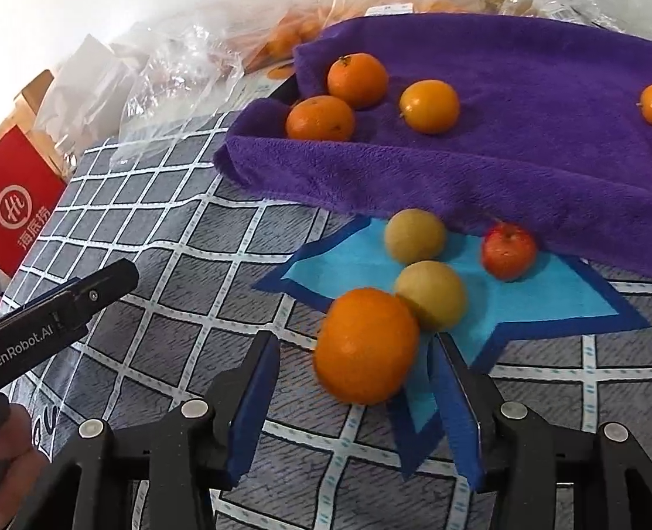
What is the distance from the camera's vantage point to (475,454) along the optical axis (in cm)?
6.5

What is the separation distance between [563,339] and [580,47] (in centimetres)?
24.0

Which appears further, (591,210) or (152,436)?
(591,210)

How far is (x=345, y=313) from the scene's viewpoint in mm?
111

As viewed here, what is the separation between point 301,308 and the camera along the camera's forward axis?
6.17 inches

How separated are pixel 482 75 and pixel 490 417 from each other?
24.5 cm

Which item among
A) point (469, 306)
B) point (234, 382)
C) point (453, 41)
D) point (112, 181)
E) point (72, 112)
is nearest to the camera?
point (234, 382)

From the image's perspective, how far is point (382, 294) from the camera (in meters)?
0.116

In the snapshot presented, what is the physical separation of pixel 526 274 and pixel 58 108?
64.4cm

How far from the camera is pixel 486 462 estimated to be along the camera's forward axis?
6.1 cm

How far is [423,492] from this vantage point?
3.85 inches

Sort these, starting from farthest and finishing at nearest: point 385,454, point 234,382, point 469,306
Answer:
point 469,306 > point 385,454 > point 234,382

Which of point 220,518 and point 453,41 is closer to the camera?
point 220,518

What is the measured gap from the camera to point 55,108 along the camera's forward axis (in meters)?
0.419

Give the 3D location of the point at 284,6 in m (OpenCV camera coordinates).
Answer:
(-0.053, -0.294, 0.335)

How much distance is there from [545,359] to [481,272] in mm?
46

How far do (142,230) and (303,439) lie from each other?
7.52 inches

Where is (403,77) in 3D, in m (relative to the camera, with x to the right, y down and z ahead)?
(0.057, -0.143, 0.245)

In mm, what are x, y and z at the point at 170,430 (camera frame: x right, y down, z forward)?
(-35, 37, 69)

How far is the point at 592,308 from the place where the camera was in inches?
4.54

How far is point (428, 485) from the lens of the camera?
9.9 cm

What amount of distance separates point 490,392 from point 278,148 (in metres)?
0.148

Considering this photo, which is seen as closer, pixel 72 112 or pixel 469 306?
pixel 469 306
